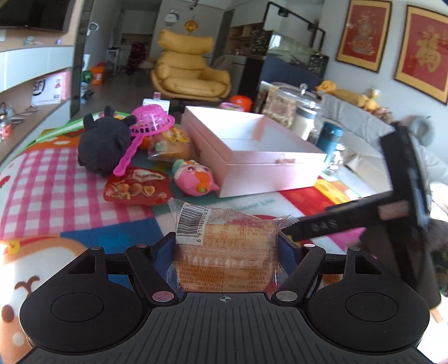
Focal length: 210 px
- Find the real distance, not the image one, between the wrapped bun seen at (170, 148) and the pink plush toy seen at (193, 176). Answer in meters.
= 0.070
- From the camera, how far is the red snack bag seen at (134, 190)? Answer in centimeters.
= 22.3
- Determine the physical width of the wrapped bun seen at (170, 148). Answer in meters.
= 0.061
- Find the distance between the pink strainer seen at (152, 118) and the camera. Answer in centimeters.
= 28.9
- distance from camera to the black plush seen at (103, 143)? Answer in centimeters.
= 21.9
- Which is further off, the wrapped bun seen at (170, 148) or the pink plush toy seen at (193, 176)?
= wrapped bun
